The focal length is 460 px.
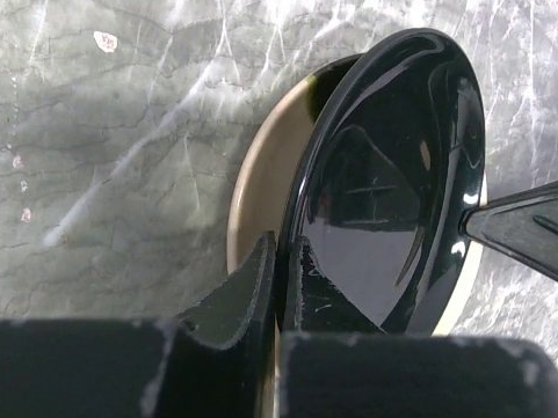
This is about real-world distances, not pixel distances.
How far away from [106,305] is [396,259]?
0.414 ft

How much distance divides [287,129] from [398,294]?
0.321ft

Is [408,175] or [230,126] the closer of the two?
[230,126]

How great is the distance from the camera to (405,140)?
0.196 meters

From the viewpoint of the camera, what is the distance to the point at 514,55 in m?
0.268

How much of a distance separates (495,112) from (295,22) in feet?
0.490

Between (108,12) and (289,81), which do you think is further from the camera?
(289,81)

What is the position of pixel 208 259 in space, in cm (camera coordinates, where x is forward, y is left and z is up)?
(17.5, 2.6, -1.9)

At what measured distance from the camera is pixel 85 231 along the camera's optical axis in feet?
0.493

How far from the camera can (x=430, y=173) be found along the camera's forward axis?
215 millimetres

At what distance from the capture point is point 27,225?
0.464ft

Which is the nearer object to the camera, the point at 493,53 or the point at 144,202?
the point at 144,202

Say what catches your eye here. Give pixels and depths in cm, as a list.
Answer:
- plate [390, 176]: 19.6 cm

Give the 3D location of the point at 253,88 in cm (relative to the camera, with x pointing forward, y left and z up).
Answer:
(17.6, 1.0, 4.7)

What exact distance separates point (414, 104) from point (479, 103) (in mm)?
40

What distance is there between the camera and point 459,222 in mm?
230

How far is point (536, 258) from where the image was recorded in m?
0.225

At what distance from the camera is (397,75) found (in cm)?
17.4
